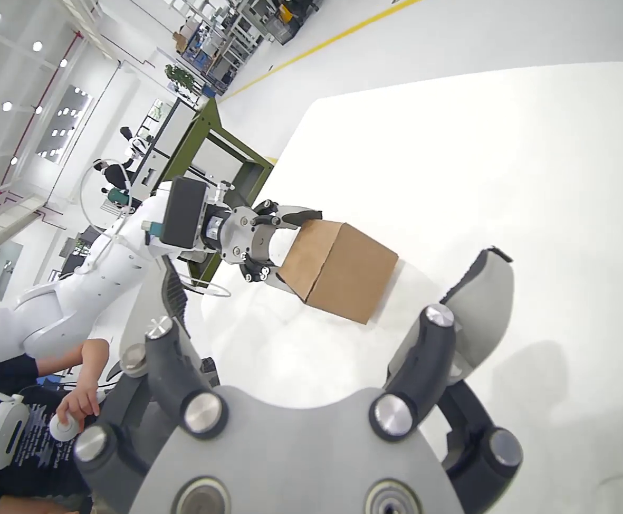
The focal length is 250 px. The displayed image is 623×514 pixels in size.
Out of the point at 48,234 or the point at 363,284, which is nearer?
the point at 363,284

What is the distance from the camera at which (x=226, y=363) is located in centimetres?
47.1

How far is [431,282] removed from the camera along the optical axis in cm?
25.1

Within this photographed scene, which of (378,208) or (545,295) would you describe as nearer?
(545,295)

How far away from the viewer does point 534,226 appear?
20.2 centimetres

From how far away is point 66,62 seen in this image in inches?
161.06

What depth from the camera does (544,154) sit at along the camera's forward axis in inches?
8.29

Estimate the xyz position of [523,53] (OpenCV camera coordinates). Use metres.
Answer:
(0.836, -0.794, 0.875)

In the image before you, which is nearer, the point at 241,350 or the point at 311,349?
the point at 311,349

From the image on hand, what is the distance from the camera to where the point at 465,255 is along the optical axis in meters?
0.236

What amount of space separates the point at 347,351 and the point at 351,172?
26.4 cm

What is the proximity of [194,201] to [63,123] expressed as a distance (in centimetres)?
675.5

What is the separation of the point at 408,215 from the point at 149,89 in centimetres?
664.7

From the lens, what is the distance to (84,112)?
14.656 ft

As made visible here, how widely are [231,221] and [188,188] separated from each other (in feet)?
0.308

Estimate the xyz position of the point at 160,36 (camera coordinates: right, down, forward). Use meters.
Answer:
(-2.933, -4.244, 4.303)

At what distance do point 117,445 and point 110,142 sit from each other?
21.843ft

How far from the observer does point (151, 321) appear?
0.088 m

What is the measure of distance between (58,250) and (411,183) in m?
6.779

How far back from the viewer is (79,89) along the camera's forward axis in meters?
4.345

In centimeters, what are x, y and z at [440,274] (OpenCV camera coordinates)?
(12.4, 1.7, 24.8)

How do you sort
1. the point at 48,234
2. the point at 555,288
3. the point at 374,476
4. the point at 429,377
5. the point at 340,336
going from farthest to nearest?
the point at 48,234
the point at 340,336
the point at 555,288
the point at 429,377
the point at 374,476

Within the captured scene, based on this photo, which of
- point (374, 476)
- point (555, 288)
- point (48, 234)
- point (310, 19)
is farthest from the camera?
point (48, 234)
